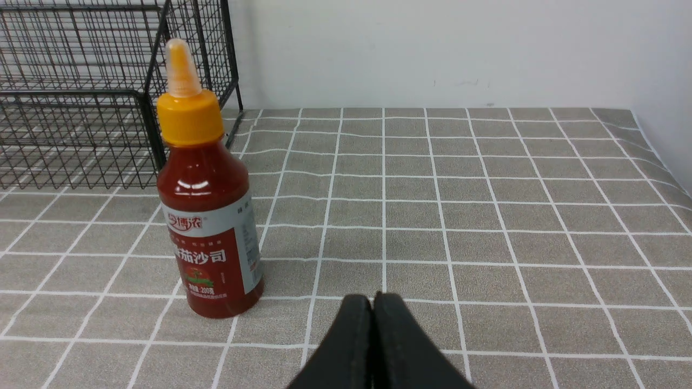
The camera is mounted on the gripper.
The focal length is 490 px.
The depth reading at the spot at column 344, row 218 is 16.2 inches.
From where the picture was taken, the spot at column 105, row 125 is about 22.6 inches away.
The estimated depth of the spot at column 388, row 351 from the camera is 3.4 inches.
